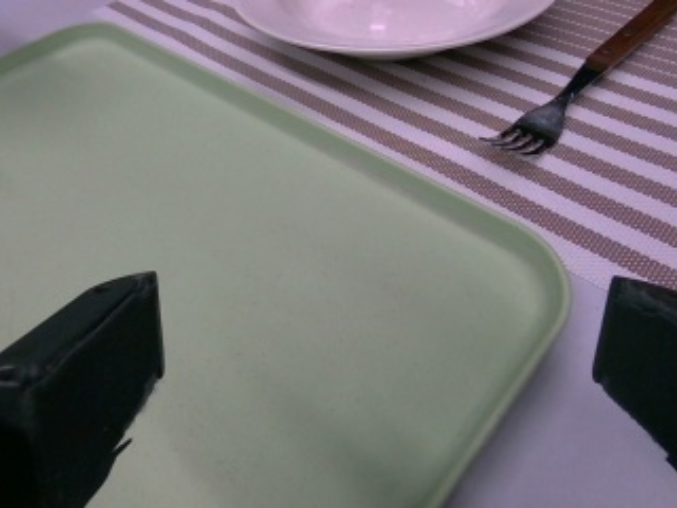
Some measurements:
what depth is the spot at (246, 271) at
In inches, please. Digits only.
7.6
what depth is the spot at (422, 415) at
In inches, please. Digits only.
5.9
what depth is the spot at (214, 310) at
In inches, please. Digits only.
7.2
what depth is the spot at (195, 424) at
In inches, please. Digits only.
6.1
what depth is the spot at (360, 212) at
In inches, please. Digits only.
8.1
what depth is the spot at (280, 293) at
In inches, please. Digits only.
7.3
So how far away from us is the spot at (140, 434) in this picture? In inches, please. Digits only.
6.1
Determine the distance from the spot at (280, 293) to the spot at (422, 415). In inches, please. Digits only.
2.8
